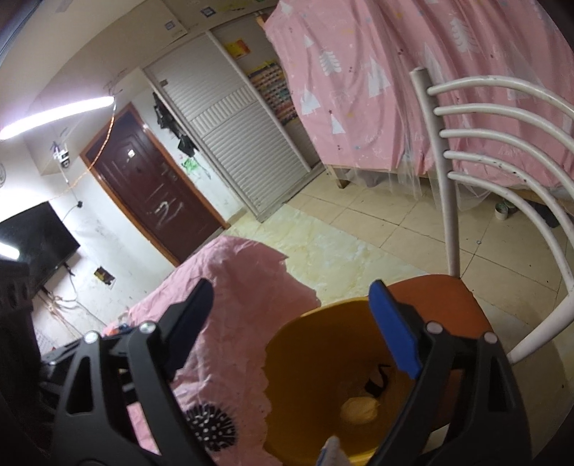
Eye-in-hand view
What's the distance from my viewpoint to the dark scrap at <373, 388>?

31 centimeters

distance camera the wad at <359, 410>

24 centimeters

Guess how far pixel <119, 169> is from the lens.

202 centimeters

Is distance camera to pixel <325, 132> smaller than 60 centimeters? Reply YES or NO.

NO

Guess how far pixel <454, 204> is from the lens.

31 centimeters

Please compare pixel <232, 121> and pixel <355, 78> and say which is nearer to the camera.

pixel <355, 78>

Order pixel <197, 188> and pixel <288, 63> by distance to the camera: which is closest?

pixel <288, 63>

